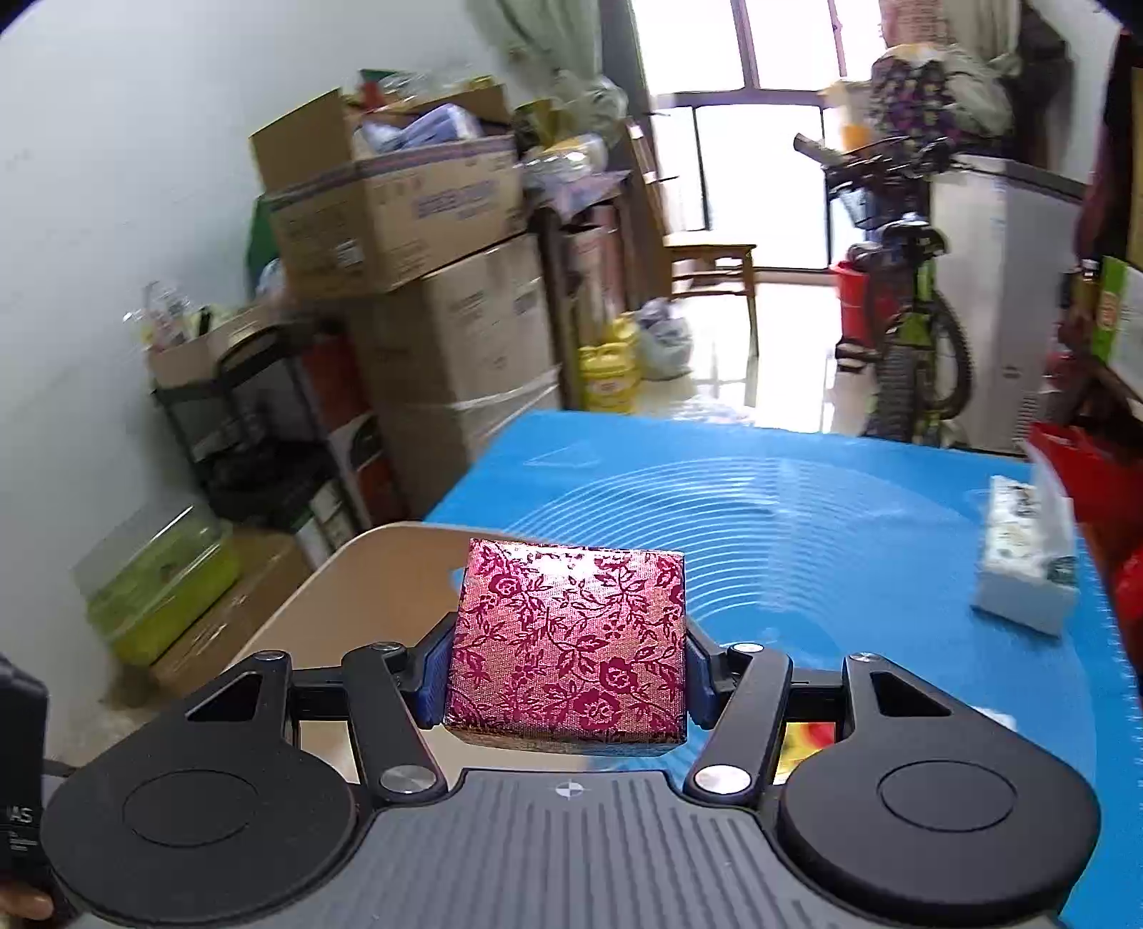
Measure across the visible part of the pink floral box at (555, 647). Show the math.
Real span: about 5.0 cm
Edge pixels: (454, 641), (684, 656)
Span in the image = sqrt((684 - 454)^2 + (656 - 641)^2) = 230 px
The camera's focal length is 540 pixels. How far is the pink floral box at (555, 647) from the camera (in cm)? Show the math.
Depth = focal length * real span / span in the image = 540 * 5.0 / 230 = 11.7 cm
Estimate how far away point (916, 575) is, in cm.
37.1
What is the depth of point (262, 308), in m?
0.859
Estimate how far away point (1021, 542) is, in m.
0.302
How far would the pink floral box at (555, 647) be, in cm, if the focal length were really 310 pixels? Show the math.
Depth = focal length * real span / span in the image = 310 * 5.0 / 230 = 6.7 cm
